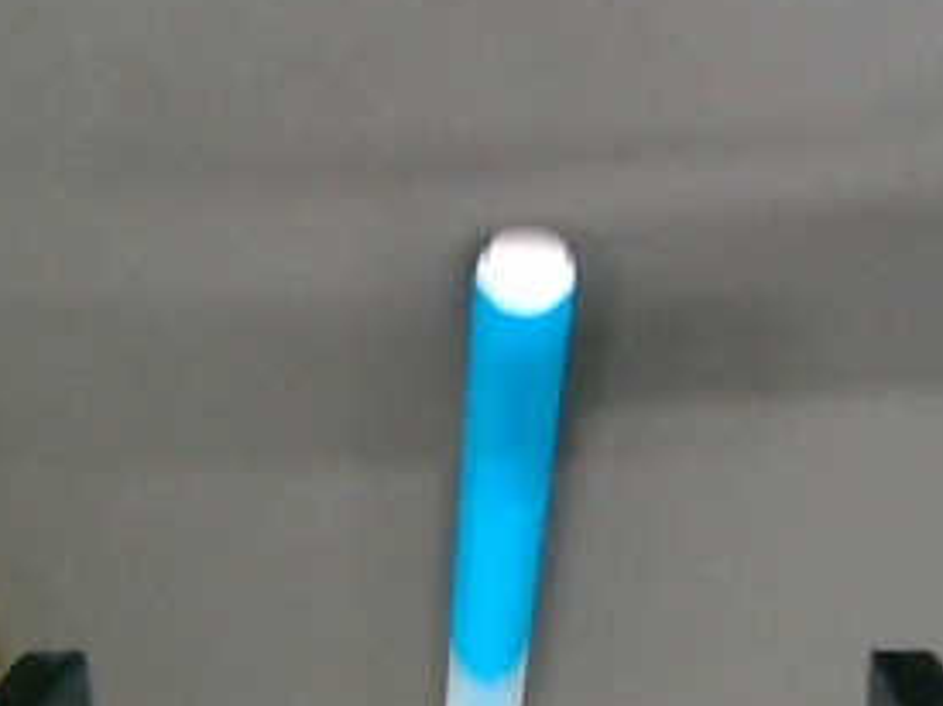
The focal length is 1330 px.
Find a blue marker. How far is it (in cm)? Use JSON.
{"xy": [526, 275], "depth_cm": 21.2}
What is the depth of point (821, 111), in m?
0.198
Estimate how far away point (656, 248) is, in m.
0.214
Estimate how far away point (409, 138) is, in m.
0.205
